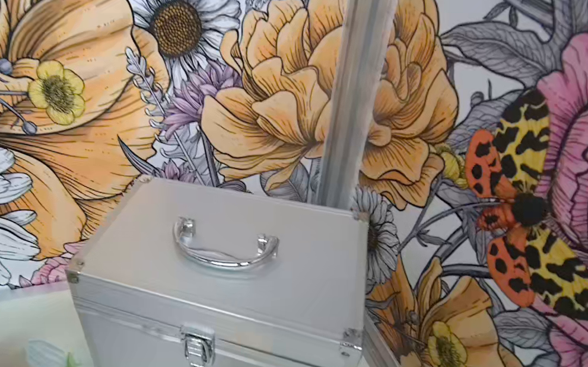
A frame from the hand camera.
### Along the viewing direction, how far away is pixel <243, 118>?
About 51.6 cm from the camera.

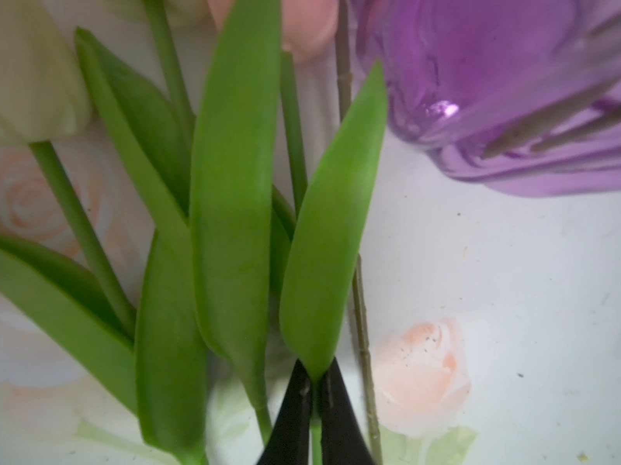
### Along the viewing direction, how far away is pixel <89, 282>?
About 8.8 cm from the camera.

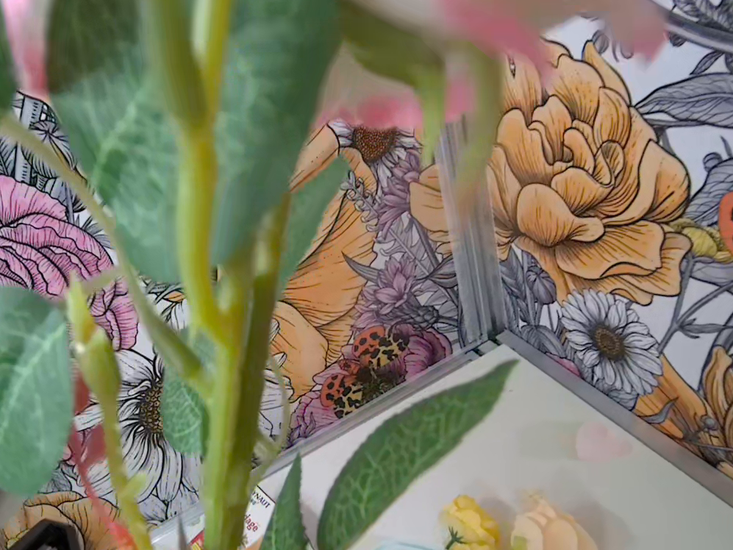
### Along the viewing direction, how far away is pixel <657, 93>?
About 42.1 cm from the camera.

